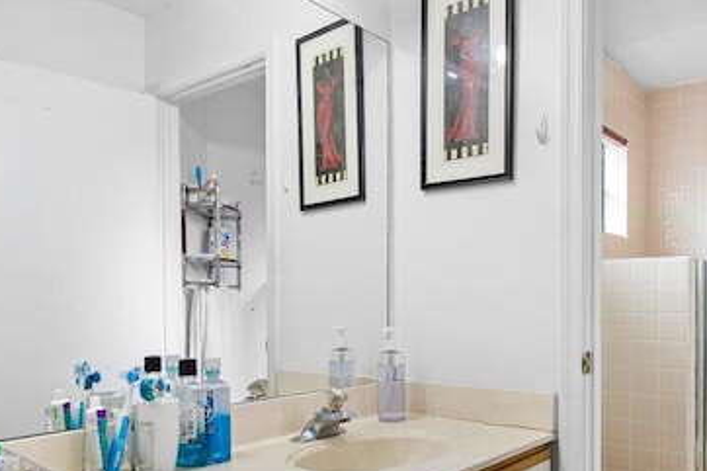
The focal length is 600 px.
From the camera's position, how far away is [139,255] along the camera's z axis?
1.42 metres

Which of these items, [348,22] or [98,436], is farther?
[348,22]

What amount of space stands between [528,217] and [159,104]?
93 cm

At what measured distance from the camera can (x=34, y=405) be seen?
1.23 meters

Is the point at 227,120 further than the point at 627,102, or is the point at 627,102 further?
the point at 627,102

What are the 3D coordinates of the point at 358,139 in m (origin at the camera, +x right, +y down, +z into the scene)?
(0.03, -0.29, 1.94)

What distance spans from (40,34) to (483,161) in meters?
1.04

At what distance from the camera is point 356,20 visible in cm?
192

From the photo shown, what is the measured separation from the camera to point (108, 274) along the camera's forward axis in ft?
4.48

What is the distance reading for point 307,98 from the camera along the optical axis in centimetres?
188

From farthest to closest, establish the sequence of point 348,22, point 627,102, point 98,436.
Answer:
point 627,102 > point 348,22 > point 98,436

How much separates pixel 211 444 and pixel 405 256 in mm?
821

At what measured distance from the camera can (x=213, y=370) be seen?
1.48m

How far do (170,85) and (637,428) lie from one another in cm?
225

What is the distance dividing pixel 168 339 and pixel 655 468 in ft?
6.93

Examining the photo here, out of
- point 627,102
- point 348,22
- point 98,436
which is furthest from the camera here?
point 627,102

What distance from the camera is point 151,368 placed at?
1.29 meters

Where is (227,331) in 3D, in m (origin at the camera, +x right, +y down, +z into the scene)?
(-0.31, 0.25, 1.57)

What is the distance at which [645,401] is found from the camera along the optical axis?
2.44 meters

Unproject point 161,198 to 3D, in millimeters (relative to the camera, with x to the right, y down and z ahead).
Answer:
(-428, -77, 1481)

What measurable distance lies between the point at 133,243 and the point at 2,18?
47 centimetres

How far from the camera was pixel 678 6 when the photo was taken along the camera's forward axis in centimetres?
241

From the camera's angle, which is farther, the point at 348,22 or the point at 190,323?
the point at 348,22
